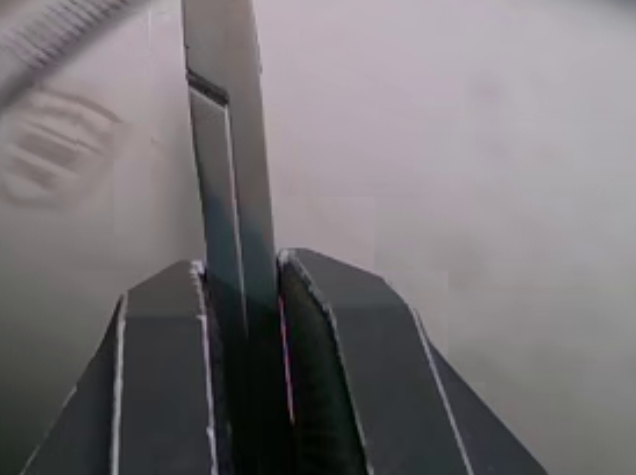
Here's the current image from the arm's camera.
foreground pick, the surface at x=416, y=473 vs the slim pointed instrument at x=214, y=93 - the surface at x=416, y=473
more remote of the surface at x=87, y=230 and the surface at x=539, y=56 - the surface at x=539, y=56
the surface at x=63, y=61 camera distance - 163 millimetres
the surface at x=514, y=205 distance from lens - 156 millimetres
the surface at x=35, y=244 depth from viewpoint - 144 millimetres
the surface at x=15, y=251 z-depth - 142 millimetres
